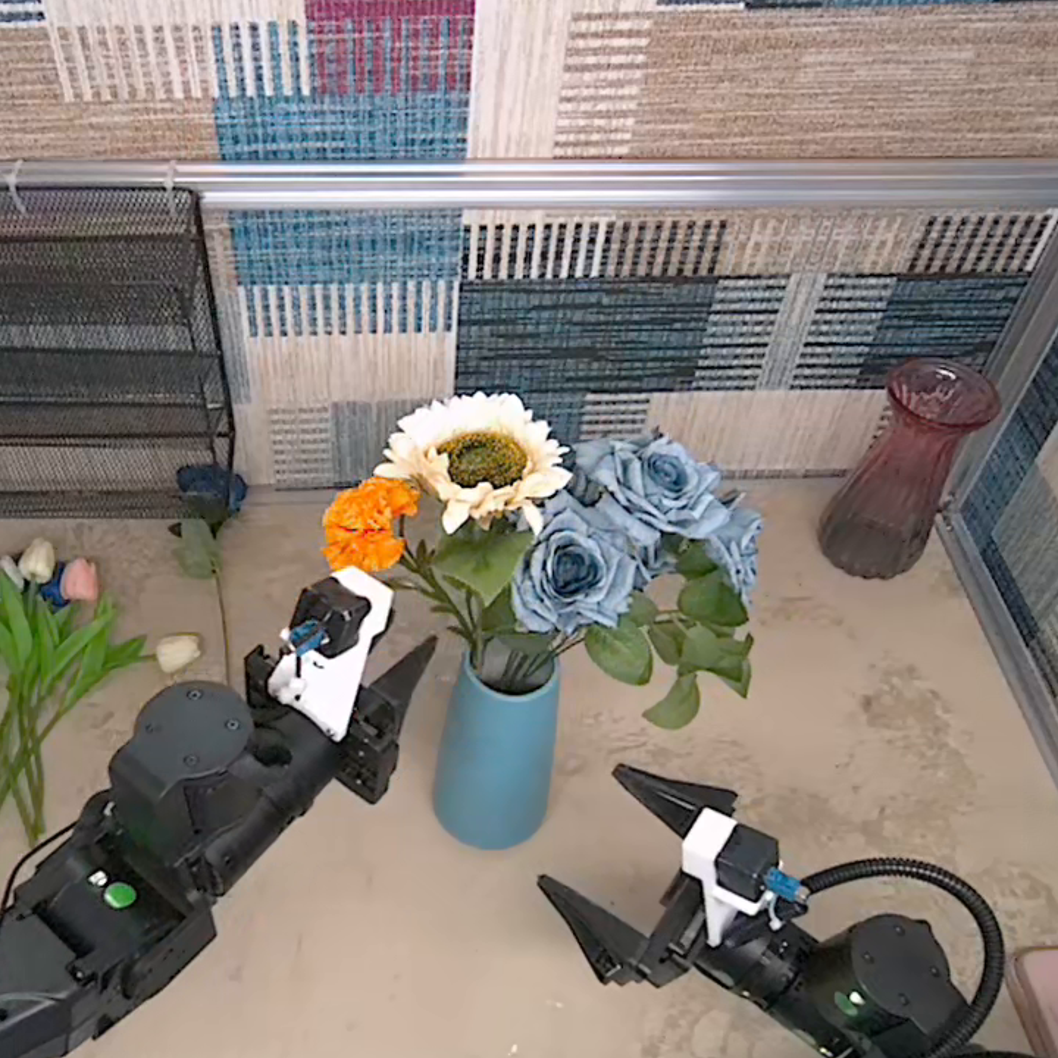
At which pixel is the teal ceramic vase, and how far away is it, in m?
(497, 756), 0.843 m
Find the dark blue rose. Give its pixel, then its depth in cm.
(216, 484), 117.4 cm
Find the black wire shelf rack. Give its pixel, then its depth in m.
(2, 351), 1.130 m
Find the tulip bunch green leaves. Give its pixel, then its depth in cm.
(46, 632), 107.3 cm
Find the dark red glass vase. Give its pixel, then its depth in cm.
(879, 509), 110.5 cm
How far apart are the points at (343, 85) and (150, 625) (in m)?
0.535
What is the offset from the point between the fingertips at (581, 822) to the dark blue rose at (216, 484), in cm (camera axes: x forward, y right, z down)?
43.0, -30.6, -27.1
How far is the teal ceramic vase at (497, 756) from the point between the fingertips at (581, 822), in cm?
11.3
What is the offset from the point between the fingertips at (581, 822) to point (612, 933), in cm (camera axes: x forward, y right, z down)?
-6.1, 0.8, 5.7
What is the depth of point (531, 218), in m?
1.038
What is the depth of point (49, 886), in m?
0.555
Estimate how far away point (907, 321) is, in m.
1.137
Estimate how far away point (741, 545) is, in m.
0.709
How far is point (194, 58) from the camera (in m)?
0.900
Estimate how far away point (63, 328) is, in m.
1.114
